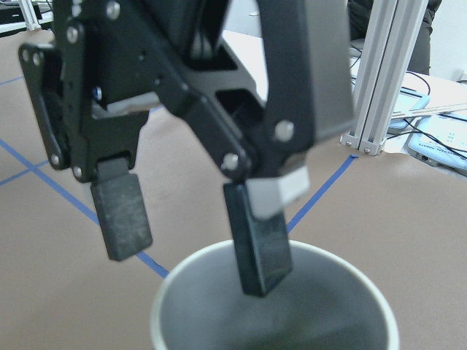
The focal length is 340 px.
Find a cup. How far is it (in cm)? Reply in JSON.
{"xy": [326, 306], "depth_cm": 15.8}
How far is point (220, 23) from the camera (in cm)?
11.1
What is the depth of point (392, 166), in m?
0.547
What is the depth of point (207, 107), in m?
0.107
